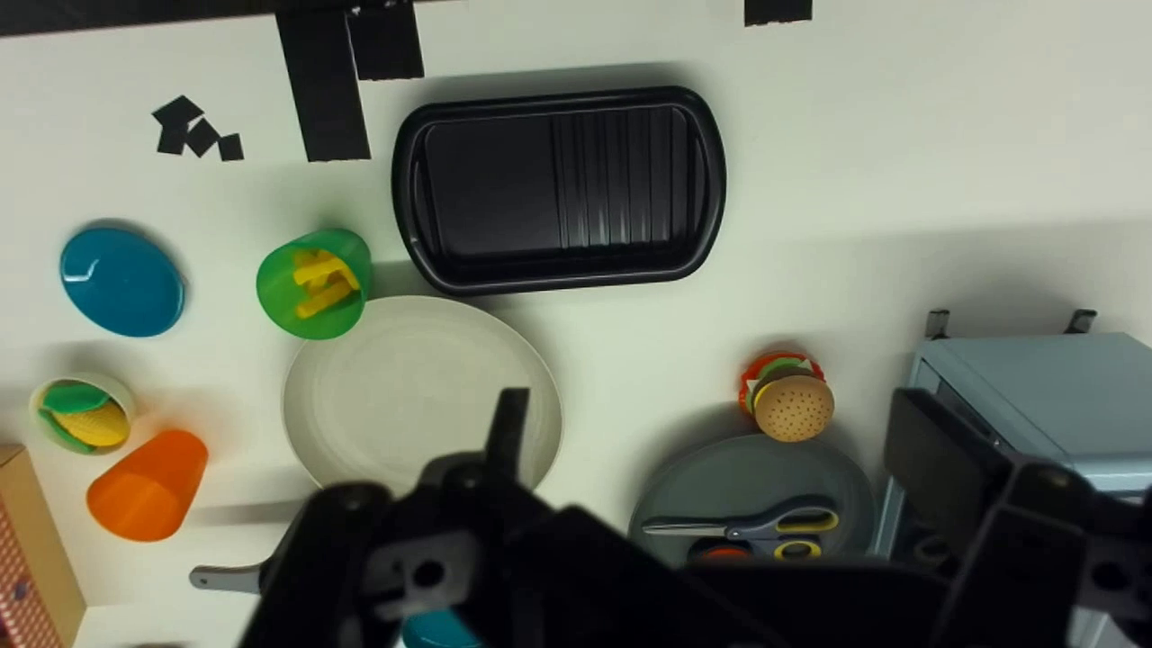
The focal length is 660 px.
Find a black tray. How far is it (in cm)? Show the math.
Position in the image: (490, 189)
Edges: (393, 203), (726, 180)
Apparent size = sqrt((726 - 393)**2 + (203 - 180)**2) = 334 px
Physical size ~ 25.6 cm
Distance = focal length * physical size / apparent size = 660 * 25.6 / 334 = 50.6 cm
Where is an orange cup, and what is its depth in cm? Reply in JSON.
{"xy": [148, 487], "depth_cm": 56.4}
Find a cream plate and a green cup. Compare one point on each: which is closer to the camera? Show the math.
Cream plate: at (405, 382), depth ~ 60.8 cm
Green cup: at (277, 287), depth ~ 49.7 cm
Depths: 49.7 < 60.8
Answer: green cup
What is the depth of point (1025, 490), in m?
0.110
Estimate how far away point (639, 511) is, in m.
0.657
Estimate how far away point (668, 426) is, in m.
0.640
